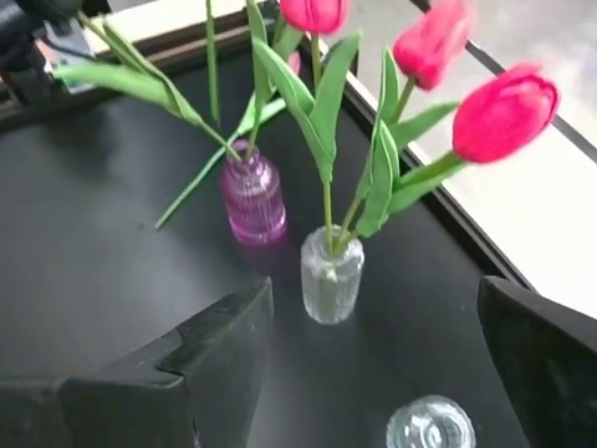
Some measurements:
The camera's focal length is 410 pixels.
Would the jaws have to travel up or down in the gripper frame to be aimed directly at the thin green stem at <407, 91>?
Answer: Up
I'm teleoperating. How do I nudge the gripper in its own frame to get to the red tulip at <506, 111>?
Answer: Right 4.9 cm; up 4.2 cm; forward 6.1 cm
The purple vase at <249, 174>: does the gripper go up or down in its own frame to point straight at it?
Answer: Down
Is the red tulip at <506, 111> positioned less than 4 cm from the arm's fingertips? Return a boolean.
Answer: False
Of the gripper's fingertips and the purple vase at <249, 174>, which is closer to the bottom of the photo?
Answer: The gripper's fingertips
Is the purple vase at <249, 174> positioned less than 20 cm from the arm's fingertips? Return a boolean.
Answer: False
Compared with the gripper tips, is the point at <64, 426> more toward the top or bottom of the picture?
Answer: Bottom
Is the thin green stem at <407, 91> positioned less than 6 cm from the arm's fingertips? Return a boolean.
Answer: False
